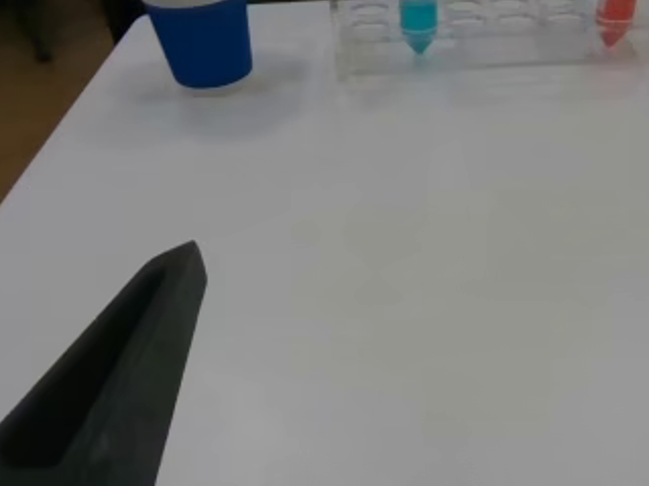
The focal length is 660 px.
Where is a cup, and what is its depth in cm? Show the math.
Pixel: (192, 37)
Edge pixels: (151, 17), (244, 9)
Apparent span = sqrt((244 - 151)^2 + (17 - 9)^2) = 93 px
Real span: about 6.2 cm
Depth = focal length * real span / apparent span = 660 * 6.2 / 93 = 44.0 cm
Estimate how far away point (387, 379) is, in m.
0.289
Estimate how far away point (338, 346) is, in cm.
30.4
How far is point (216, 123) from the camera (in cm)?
45.7
